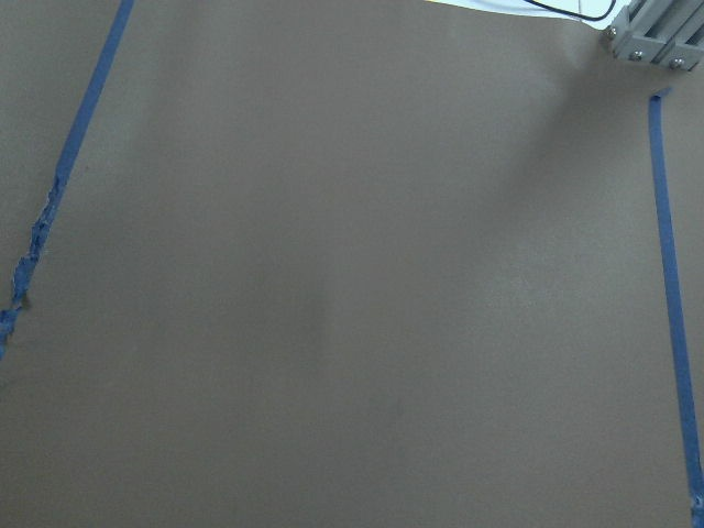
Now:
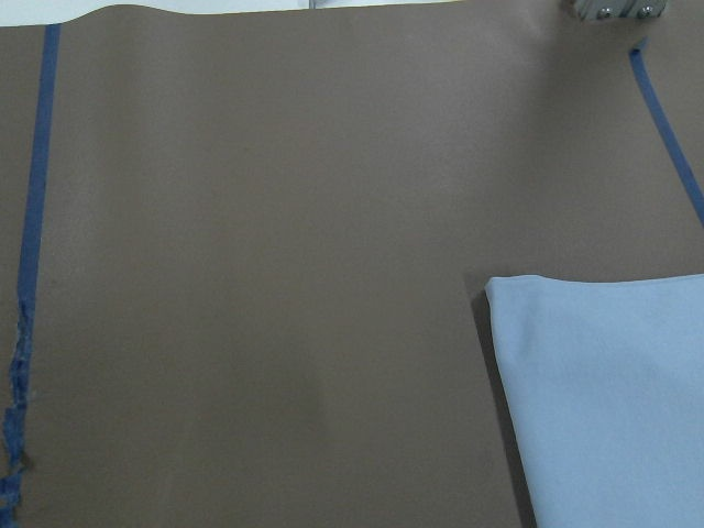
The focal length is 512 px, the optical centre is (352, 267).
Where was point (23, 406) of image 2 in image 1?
[35, 259]
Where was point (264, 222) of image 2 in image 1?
[273, 164]
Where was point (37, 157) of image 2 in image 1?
[101, 64]
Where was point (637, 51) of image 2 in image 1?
[658, 97]
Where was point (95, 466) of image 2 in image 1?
[79, 321]
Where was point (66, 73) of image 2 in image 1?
out of view
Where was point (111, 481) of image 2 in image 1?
[89, 336]
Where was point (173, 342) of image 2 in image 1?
[169, 241]
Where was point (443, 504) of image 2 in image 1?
[354, 432]
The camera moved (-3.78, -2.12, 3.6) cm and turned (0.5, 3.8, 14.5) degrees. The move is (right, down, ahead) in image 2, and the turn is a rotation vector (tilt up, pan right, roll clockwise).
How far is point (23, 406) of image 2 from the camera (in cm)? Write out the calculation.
Same point in image 1: (35, 259)
Lens distortion: small
With the camera's turn undone = (35, 259) rotated by (-0.5, -3.8, -14.5) degrees = (-5, 351)
Shift in y = 351 - 406 = -55 px
Pixels from centre = 351 - 267 = 84 px
Depth = (focal length * move down - pixels from centre * move ahead) / shift = (512 * (-2.12) - 84 * 3.6) / (-55) = (-1085.44 - 302.4) / (-55) = -1387.84 / (-55) = 25.2 cm
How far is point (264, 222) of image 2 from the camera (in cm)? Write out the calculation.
Same point in image 1: (273, 164)
Lens distortion: small
With the camera's turn undone = (273, 164) rotated by (-0.5, -3.8, -14.5) degrees = (215, 195)
Shift in x = 215 - 264 = -49 px
Pixels from centre = 215 - 352 = -137 px
Depth = (focal length * move right - pixels from centre * move ahead) / shift = (512 * (-3.78) - (-137) * 3.6) / (-49) = (-1935.36 - (-493.2)) / (-49) = -1442.16 / (-49) = 29.4 cm
